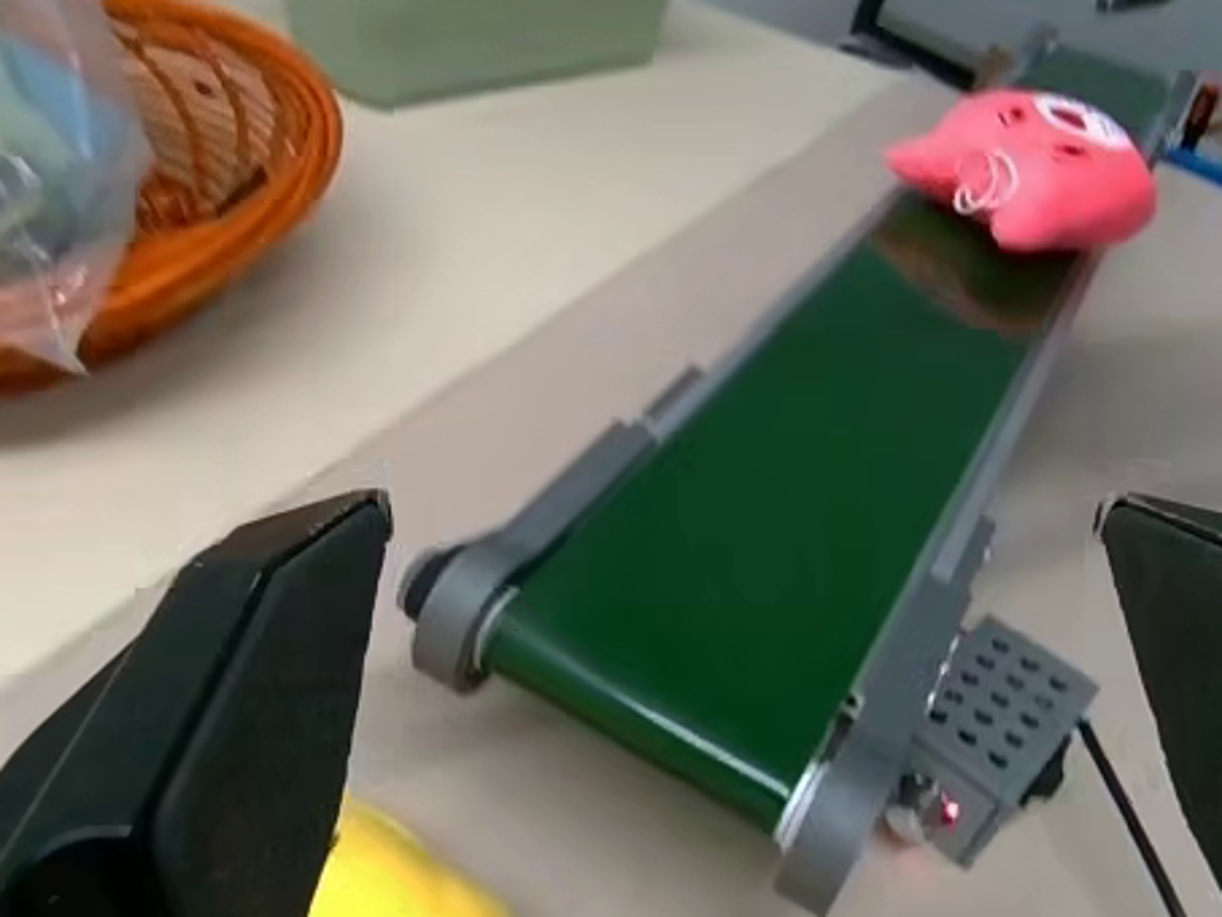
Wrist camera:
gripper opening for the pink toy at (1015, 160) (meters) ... 0.08
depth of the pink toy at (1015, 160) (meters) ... 0.38
